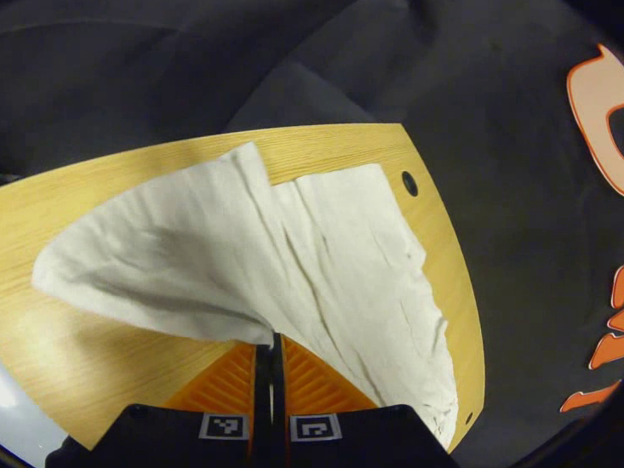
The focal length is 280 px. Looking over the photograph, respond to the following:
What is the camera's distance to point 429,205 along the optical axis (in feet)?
1.860

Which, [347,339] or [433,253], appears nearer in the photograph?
[347,339]

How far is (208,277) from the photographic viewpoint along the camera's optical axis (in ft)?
0.715

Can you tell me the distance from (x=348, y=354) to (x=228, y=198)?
246 mm

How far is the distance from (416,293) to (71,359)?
47.4 cm

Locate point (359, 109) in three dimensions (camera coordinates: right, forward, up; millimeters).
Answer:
(131, 613, 351)

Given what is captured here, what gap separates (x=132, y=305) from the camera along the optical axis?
0.164m

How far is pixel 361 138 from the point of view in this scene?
0.463m

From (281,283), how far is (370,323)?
0.153m

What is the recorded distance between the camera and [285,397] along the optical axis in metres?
0.085

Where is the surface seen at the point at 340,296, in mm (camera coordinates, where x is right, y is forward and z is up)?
(35, 317, -85)

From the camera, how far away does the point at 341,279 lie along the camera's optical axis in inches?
12.87

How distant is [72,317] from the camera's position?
0.438 feet

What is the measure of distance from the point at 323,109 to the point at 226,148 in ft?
1.469

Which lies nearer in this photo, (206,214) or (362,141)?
(206,214)

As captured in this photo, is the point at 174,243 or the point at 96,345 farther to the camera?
the point at 174,243

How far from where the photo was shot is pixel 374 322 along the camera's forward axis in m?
0.345
